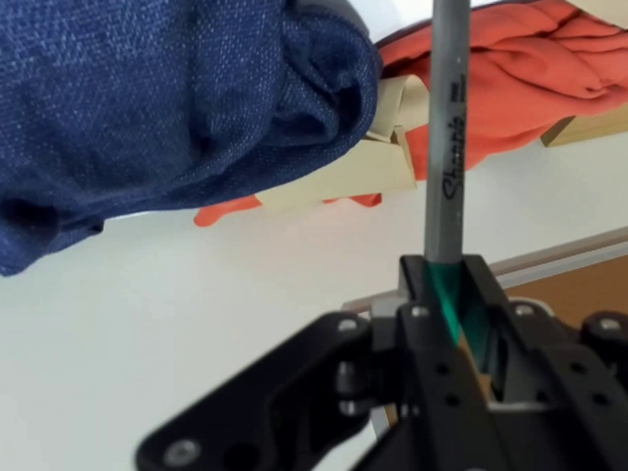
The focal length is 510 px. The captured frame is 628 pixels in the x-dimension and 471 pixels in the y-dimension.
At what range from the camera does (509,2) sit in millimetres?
444

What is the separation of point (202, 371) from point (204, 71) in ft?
1.480

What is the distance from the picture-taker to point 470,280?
0.150 m

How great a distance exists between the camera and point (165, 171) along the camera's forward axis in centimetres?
41.1

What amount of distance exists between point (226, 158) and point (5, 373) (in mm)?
453

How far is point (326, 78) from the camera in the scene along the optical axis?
1.331 feet

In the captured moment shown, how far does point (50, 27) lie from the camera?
28.3 cm

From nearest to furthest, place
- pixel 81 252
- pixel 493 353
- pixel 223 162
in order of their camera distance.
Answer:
pixel 493 353
pixel 223 162
pixel 81 252

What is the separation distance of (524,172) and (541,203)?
57mm

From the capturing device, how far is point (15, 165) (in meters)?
0.334

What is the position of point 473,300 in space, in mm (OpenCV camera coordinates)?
(46, 19, 147)

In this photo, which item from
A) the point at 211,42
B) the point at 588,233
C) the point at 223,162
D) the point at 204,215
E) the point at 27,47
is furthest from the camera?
the point at 588,233

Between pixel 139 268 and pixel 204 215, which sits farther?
pixel 139 268

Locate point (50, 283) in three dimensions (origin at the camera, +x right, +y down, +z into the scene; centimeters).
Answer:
(-34.0, 6.2, 69.1)

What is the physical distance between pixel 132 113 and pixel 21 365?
0.472m

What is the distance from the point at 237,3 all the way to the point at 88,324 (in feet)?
1.682

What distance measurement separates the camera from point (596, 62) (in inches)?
18.20

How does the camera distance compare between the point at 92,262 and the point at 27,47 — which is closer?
the point at 27,47

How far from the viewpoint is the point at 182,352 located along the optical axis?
0.683 m

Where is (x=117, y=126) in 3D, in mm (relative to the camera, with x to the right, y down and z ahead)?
(-126, -70, 340)

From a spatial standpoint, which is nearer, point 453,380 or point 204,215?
point 453,380

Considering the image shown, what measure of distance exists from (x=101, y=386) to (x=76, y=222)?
10.49 inches

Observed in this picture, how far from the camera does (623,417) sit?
0.081 m
